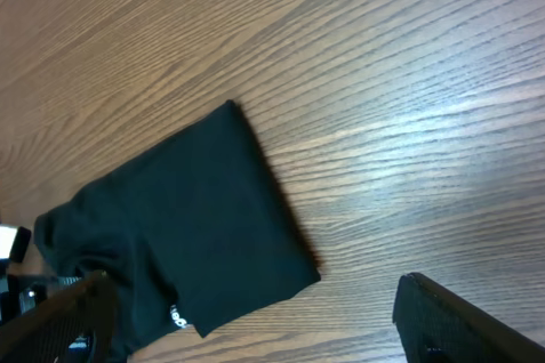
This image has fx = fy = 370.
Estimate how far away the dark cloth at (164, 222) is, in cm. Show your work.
Real size: about 19.5 cm
Edges: (129, 161), (223, 322)
Size in pixels = sqrt((223 - 129)^2 + (322 - 161)^2) = 186 px
Depth = focal length * real size / size in pixels = 370 * 19.5 / 186 = 38.8 cm
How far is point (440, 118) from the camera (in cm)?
27.2
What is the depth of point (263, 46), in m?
0.342
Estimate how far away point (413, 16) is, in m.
0.280
